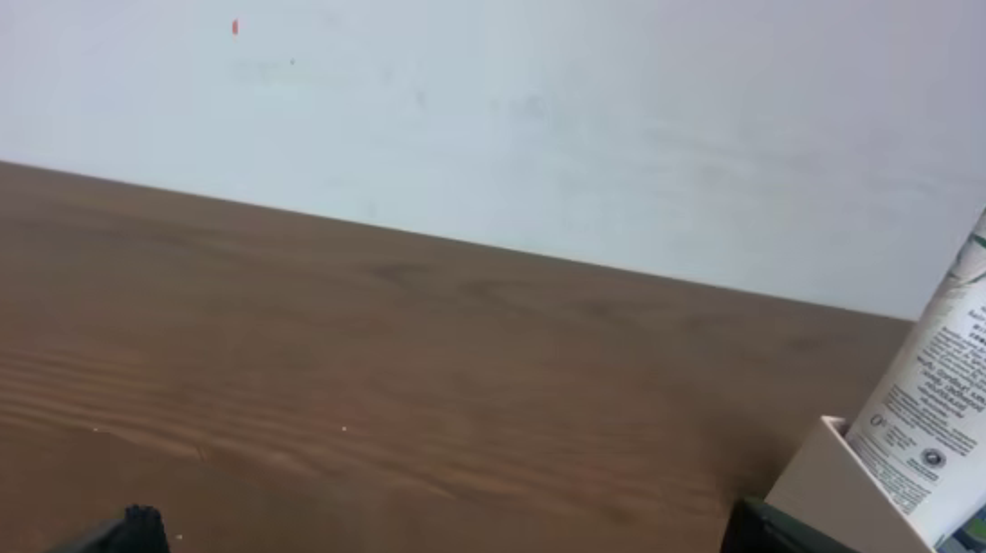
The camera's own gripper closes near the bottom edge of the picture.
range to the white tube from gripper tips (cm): 25
